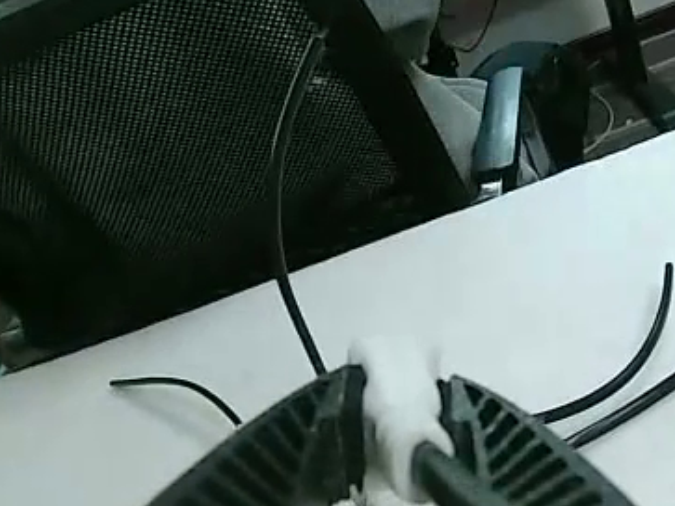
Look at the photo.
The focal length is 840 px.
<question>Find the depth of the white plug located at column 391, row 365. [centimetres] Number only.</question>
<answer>13.6</answer>
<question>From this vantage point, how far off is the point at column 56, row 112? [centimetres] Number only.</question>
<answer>56.5</answer>
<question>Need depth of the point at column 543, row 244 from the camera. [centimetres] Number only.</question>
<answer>40.1</answer>
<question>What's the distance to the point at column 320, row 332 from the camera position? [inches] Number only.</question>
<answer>16.7</answer>
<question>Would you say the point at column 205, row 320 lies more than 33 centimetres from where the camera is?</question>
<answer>yes</answer>
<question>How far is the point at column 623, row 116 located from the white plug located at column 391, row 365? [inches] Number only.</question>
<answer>59.7</answer>
